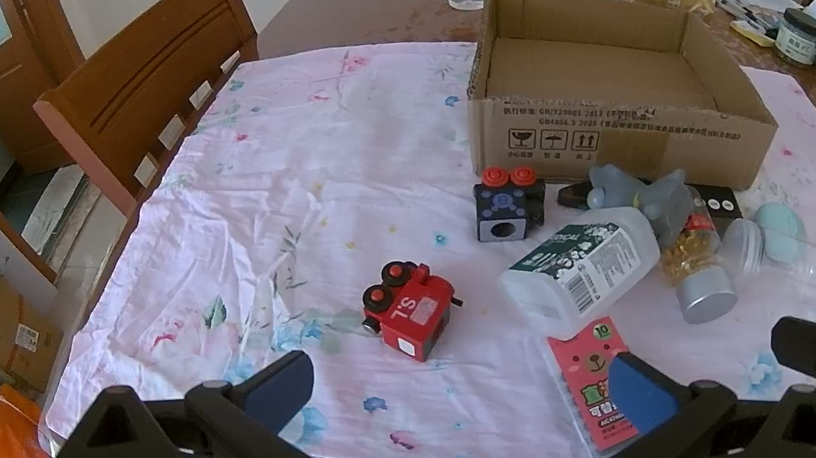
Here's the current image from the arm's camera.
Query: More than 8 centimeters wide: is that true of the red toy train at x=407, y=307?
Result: No
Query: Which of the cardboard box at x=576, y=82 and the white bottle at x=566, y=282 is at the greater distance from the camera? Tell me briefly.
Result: The cardboard box.
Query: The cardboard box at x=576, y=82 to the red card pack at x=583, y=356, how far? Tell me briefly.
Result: The distance is about 29.1 centimeters.
